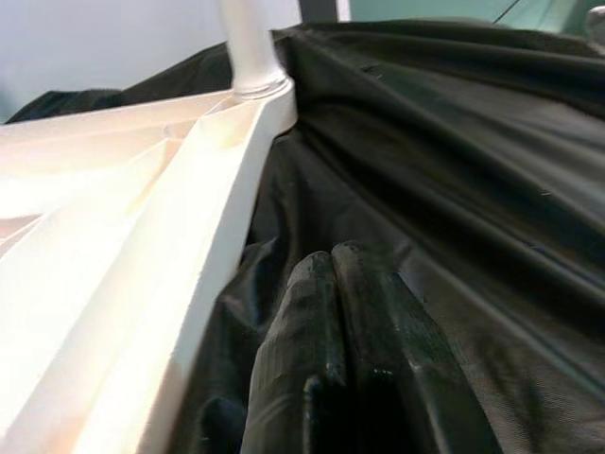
Query: Is the surface at (x=106, y=98) less than 0.3 metres out from the lens?
Result: No.
Query: Please compare the surface at (x=267, y=150) and the surface at (x=495, y=183) and say which is nearer to the camera.
Result: The surface at (x=495, y=183).
Query: Estimate the distance between the camera and the surface at (x=4, y=70).
Result: 0.448 metres.
Query: Which one's nearer, the surface at (x=404, y=292) or the surface at (x=252, y=120)?
Result: The surface at (x=404, y=292).
Query: How far would I have to move to get from the surface at (x=404, y=292) to the surface at (x=252, y=120) in a straight line?
Result: 0.221 metres.
